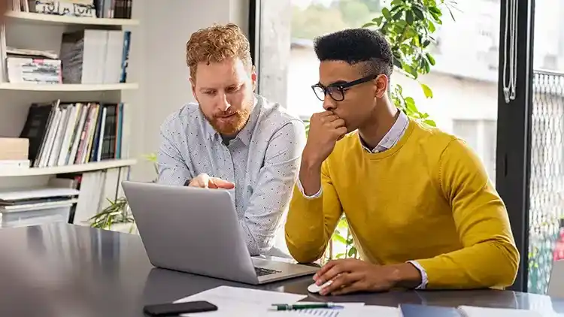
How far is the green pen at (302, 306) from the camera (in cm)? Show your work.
Edge pixels: (273, 308), (340, 305)
Actual size across the line of sight ≈ 12.1 cm
Size in pixels = √((340 − 273)² + (308 − 305)²) = 67 px
Focal length ≈ 720 px
Depth = focal length × actual size ÷ size in pixels = 720 × 12.1 ÷ 67 = 130.0 cm
